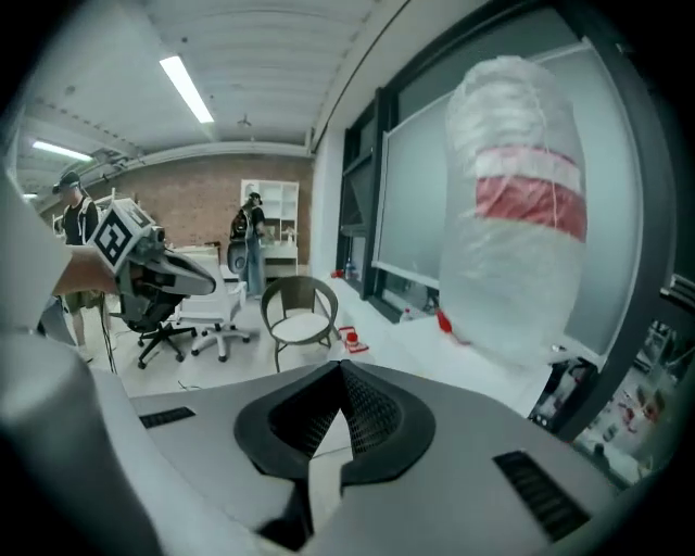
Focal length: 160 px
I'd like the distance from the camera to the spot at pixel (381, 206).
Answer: 1.44 metres
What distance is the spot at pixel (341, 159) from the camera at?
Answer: 2.08 metres
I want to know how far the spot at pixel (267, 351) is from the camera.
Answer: 1.36 metres
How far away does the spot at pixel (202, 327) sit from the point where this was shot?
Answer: 1.43 metres
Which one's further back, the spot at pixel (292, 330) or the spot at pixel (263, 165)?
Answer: the spot at pixel (263, 165)
